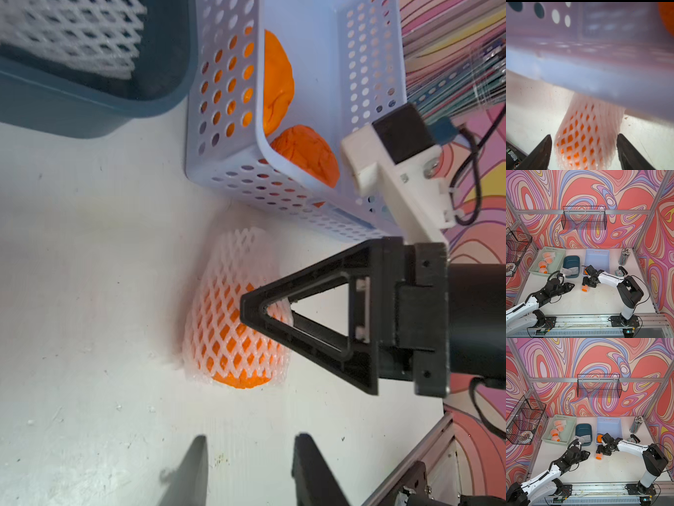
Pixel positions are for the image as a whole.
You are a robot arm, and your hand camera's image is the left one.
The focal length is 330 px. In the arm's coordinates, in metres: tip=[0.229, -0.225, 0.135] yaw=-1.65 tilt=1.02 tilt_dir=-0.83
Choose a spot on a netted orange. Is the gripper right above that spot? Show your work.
Netted orange: pixel (238, 329)
Spot straight below the gripper: (83, 402)
Gap right in the picture: about 0.065 m
Gap up in the picture: about 0.035 m
Picture right, in the arm's axes = (cos(yaw), sin(yaw)) = (cos(-1.65), sin(-1.65)) = (-0.079, -0.997)
Picture up, in the arm's axes = (-sin(yaw), cos(yaw)) = (0.997, -0.079)
Move = gap right * picture right + gap up * picture up = 0.065 * (-0.079, -0.997) + 0.035 * (0.997, -0.079) = (0.030, -0.068) m
New position = tip + move = (0.229, -0.225) + (0.030, -0.068) = (0.259, -0.293) m
Distance to move = sqrt(0.030^2 + (-0.068)^2) = 0.074 m
Lined up (within 0.02 m)? 0.074 >= 0.02, so no
